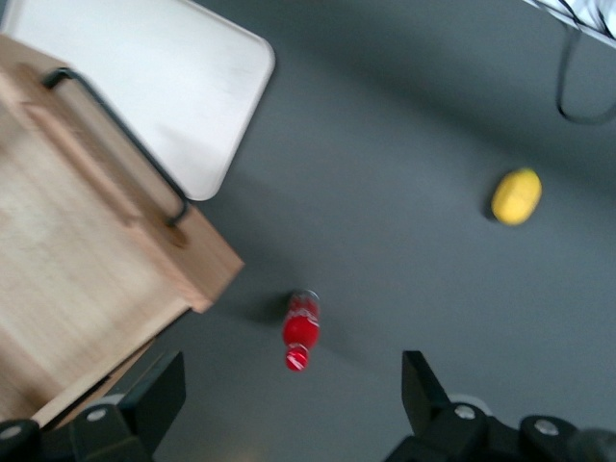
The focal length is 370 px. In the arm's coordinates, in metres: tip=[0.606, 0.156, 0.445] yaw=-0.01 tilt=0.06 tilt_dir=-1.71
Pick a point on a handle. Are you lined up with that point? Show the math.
Handle: pixel (59, 74)
Where the gripper would land: (309, 210)
Error right in the picture ≈ -0.204 m
Error up in the picture ≈ 0.159 m
Picture right, in the arm's axes = (cos(yaw), sin(yaw)) = (cos(-0.01), sin(-0.01)) = (1.000, -0.010)
Picture up, in the arm's axes = (-sin(yaw), cos(yaw)) = (0.010, 1.000)
Move = error right × picture right + error up × picture up = -0.204 × (1.000, -0.010) + 0.159 × (0.010, 1.000) = (-0.202, 0.161) m
New position = tip + move = (0.606, 0.156) + (-0.202, 0.161) = (0.404, 0.317) m
Length of the move = √((-0.202)² + 0.161²) = 0.258 m
Lined up (within 0.02 m)? 0.258 ≥ 0.02, so no
